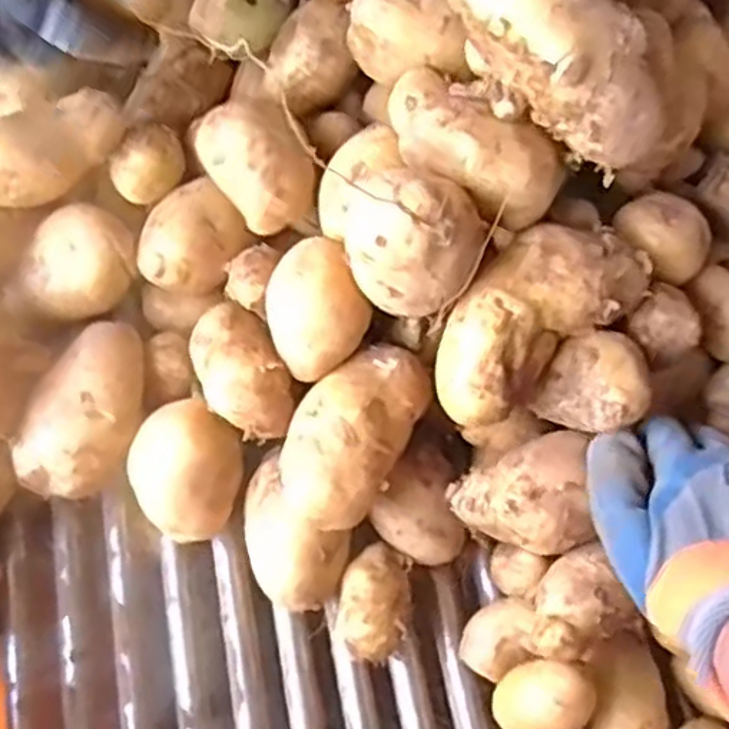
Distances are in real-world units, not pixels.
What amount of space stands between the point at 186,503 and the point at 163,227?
0.527ft

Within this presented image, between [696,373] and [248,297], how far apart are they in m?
0.27

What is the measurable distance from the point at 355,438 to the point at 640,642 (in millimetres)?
190

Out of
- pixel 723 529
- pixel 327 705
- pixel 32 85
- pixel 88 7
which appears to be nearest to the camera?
pixel 723 529

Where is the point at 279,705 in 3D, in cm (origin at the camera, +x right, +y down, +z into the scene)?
(-4.8, 19.5, 47.5)

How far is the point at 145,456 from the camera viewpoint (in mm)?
483

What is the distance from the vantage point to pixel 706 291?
1.627 feet

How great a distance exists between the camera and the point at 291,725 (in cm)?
47.0

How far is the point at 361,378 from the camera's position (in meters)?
0.47

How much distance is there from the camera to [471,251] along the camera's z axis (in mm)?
419

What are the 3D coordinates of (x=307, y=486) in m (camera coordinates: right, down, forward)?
(-0.030, 0.064, 0.442)

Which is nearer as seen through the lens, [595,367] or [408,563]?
[595,367]

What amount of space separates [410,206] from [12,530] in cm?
31.4

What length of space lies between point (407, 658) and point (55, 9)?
38.9cm

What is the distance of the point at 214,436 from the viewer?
1.550ft

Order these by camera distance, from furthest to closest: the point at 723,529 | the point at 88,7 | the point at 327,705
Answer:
the point at 327,705, the point at 88,7, the point at 723,529

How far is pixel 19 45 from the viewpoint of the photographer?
0.43 m

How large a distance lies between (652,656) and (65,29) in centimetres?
44.1

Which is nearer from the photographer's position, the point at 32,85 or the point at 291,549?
the point at 291,549

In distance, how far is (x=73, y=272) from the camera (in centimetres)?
50.1

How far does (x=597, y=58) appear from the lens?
15.08 inches

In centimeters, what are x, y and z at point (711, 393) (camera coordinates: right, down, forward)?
(20.0, 1.7, 50.1)

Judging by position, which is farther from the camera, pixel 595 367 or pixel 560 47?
pixel 595 367
